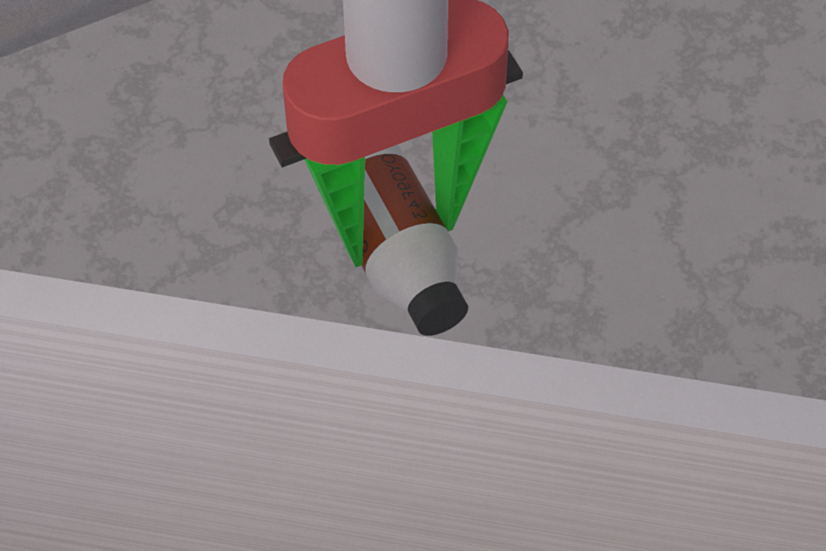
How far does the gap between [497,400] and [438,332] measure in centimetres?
30.2

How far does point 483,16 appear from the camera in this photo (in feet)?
2.861

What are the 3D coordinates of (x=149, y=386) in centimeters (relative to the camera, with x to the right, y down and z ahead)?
(-10.4, 4.4, 71.5)

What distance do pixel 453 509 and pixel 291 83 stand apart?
223 mm

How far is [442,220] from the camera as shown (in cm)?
99.2

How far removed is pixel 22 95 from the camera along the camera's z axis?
83.12 inches

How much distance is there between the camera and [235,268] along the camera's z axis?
6.501 ft

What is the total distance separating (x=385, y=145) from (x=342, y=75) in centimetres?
4.2

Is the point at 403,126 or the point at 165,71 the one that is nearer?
the point at 403,126

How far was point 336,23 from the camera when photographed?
217.0cm

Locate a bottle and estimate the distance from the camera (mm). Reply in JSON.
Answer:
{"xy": [409, 245], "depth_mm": 959}

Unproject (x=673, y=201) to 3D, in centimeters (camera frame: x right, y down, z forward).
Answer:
(29.2, -8.3, 202.8)

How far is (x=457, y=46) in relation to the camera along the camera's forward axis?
0.862 metres

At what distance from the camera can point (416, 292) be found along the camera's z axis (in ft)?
3.147

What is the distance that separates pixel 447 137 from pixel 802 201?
3.882 feet

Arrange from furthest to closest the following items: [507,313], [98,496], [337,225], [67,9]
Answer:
[507,313] → [337,225] → [98,496] → [67,9]

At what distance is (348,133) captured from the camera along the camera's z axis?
85.0 cm

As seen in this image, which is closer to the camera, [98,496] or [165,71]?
[98,496]
